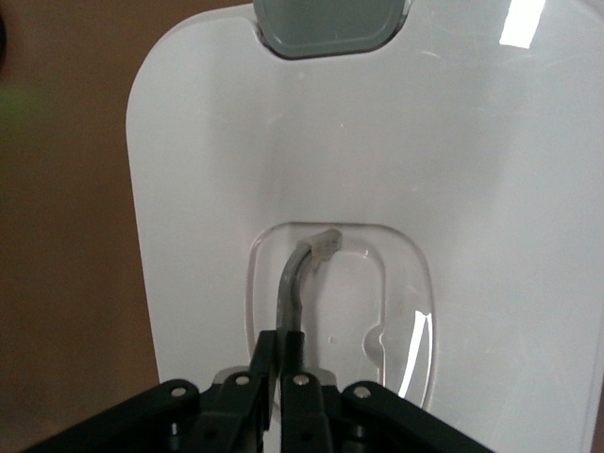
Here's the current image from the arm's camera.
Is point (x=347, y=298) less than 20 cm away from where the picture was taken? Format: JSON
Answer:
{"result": false}
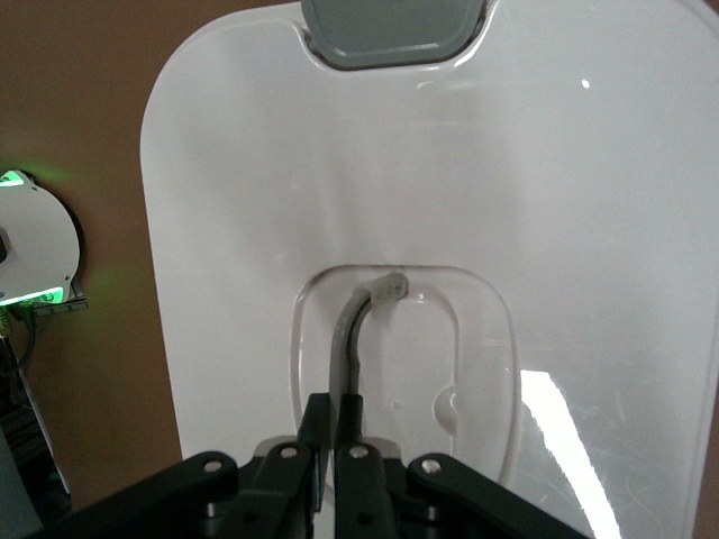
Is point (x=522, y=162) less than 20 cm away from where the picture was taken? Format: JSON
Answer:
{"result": false}
